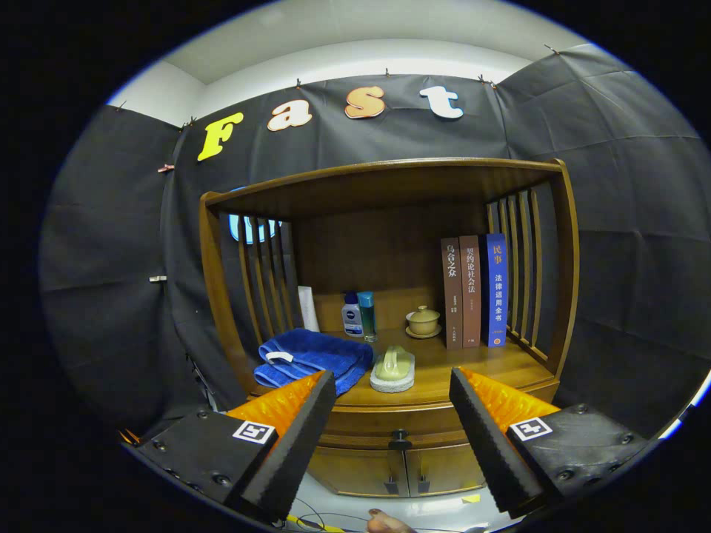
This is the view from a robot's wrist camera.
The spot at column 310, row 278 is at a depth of 0.679 metres.
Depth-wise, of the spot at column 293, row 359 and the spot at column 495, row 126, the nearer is the spot at column 293, row 359.
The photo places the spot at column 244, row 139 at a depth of 1.027 metres.
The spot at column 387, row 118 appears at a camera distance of 0.947 metres.
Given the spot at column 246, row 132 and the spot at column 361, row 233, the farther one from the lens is the spot at column 246, row 132.
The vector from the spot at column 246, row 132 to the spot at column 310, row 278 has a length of 1.059 metres.
